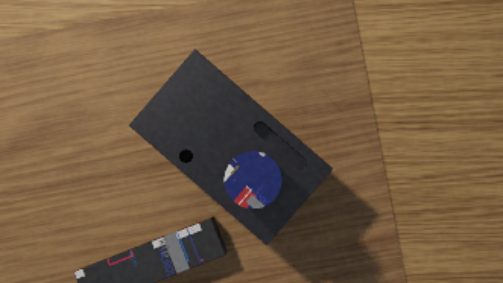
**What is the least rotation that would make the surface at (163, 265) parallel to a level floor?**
0 degrees.

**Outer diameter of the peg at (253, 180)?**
4.2 cm.

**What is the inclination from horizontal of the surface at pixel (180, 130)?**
0 degrees.

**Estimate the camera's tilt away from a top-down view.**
3 degrees.

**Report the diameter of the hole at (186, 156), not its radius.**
1.1 cm.

